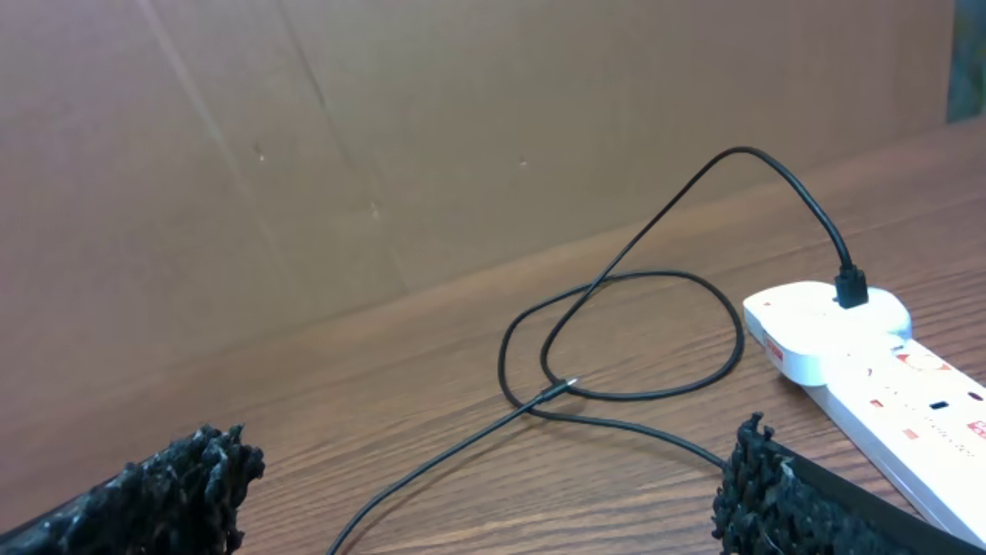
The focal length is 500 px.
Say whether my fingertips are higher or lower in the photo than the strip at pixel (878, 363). lower
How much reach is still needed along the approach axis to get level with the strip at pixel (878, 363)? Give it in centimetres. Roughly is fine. 16 centimetres
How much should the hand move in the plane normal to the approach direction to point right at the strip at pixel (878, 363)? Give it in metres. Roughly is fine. 0.21 metres to the right, 0.09 metres down
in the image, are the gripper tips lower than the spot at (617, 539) no
